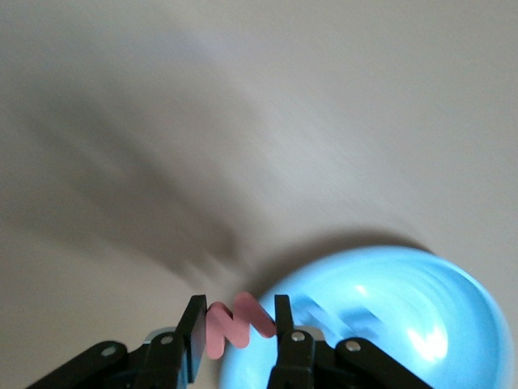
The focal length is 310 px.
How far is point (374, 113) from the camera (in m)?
0.19
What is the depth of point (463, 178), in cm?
20.9
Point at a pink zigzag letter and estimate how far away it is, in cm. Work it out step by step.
Pixel: (238, 322)
Endpoints: (227, 307), (244, 346)
Size in pixels = sqrt((244 - 227)^2 + (346 - 307)^2) = 43 px
Physical size: about 2.1 cm
Depth = focal length * physical size / size in pixels = 310 * 2.1 / 43 = 15.1 cm
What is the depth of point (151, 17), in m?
0.17
